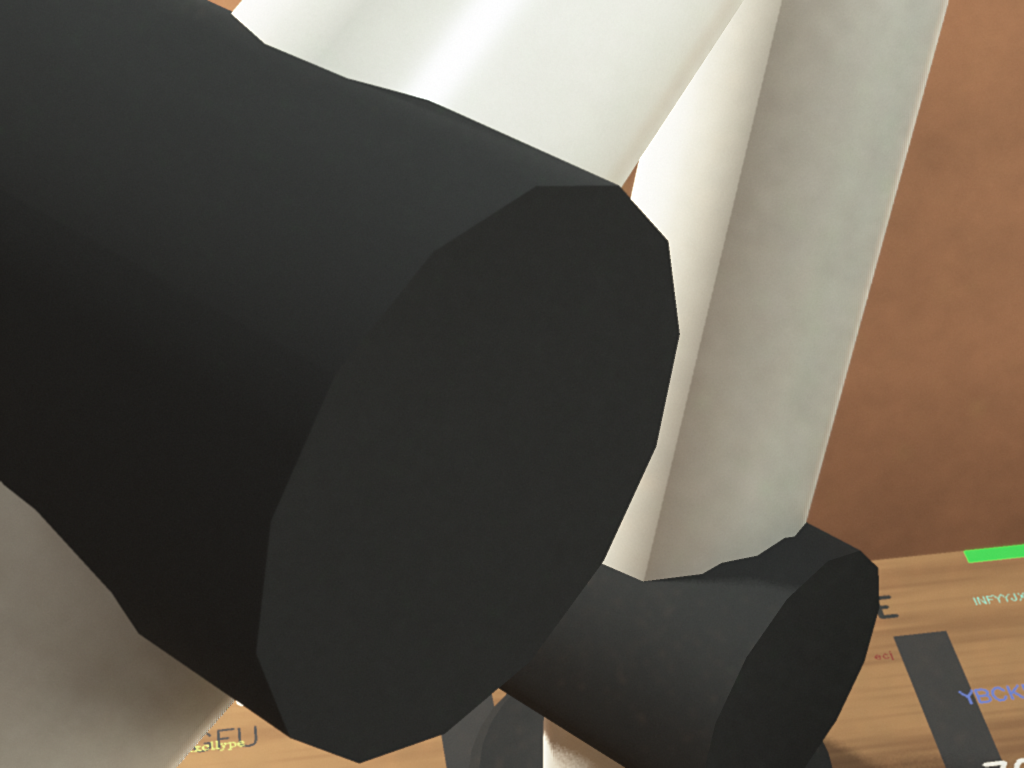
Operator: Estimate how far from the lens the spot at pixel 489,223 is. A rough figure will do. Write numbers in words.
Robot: Twenty-nine centimetres.
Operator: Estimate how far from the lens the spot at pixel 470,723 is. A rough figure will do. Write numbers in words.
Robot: Seventy-nine centimetres.
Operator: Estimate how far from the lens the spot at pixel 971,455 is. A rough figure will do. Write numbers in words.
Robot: One hundred twenty-four centimetres.
